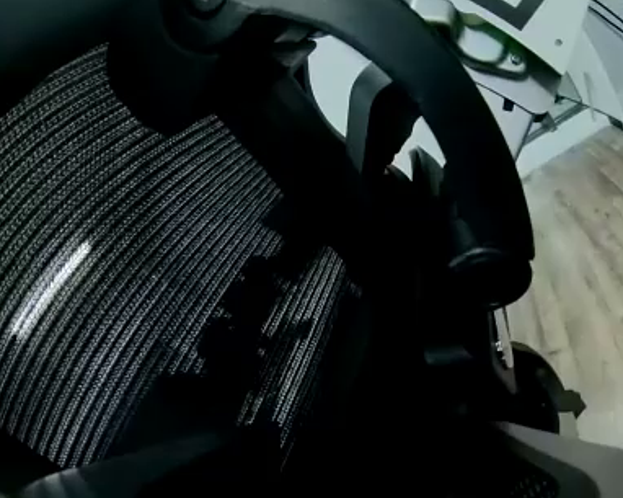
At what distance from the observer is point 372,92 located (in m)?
0.147

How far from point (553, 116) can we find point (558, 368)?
7.088ft

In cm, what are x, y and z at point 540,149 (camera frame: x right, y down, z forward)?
(176.6, -93.2, 145.0)

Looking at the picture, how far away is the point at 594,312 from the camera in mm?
552

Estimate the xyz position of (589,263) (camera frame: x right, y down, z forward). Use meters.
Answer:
(1.239, -0.008, 0.684)

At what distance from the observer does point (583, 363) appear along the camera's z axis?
486mm

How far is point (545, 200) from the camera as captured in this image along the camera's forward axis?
3.831 ft

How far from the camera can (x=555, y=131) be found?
137.2cm

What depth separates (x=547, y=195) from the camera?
1.176 meters

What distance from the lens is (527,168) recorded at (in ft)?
4.949

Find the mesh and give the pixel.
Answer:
[62,289]

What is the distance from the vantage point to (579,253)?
75.7 centimetres

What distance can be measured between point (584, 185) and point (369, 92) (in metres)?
1.759
